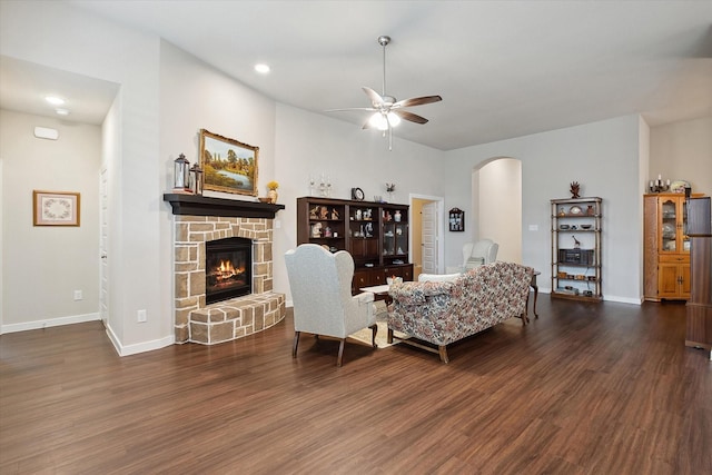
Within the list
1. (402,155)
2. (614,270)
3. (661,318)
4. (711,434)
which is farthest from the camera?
(402,155)

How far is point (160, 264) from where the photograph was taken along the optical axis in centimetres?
377

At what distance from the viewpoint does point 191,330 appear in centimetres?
394

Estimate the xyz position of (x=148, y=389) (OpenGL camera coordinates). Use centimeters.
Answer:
(-165, -121, -278)

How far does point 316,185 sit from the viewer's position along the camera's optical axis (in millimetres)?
6082

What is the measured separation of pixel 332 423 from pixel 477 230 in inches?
281

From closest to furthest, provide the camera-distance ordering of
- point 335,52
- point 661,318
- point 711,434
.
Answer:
point 711,434, point 335,52, point 661,318

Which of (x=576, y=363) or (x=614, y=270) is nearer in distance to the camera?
(x=576, y=363)

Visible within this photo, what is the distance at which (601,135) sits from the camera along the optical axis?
6496 mm

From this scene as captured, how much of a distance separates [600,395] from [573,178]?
535 cm

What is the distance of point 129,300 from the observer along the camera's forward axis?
3.57 m

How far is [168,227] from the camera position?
3859mm

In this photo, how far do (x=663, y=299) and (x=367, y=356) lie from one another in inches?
238

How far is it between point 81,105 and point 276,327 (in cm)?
348

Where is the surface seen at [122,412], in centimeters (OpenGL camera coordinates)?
(-163, -122, -245)

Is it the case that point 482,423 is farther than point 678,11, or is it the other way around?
point 678,11

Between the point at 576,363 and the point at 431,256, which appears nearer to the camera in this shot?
the point at 576,363

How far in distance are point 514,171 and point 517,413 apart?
808cm

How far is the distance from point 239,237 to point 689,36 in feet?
18.2

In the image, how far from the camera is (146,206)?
3668 millimetres

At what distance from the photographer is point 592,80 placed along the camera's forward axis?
478 cm

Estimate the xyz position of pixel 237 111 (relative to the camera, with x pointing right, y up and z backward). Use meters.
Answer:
(-1.61, 1.70, -4.75)

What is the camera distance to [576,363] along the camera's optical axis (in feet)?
10.9
